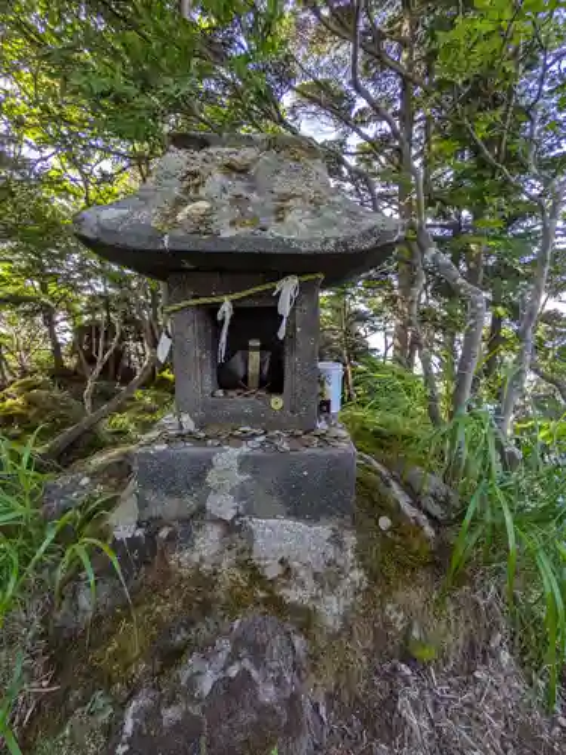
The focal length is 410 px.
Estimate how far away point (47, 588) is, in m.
0.673
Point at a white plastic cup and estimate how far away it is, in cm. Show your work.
Location: (331, 384)
Opposite edges: (329, 363), (334, 414)
Apparent span = sqrt((334 - 329)^2 + (414 - 363)^2) = 51 px
Physical span ≈ 11.5 cm
Distance = focal length * physical span / apparent span = 410 * 11.5 / 51 = 92.5 cm
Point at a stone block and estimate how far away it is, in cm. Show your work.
Location: (245, 482)
Opposite edges: (138, 480), (355, 482)
Apparent span = sqrt((355 - 138)^2 + (482 - 480)^2) = 217 px
Physical span ≈ 37.7 cm
Distance = focal length * physical span / apparent span = 410 * 37.7 / 217 = 71.2 cm
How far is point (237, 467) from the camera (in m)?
0.698
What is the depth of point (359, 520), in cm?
73.3
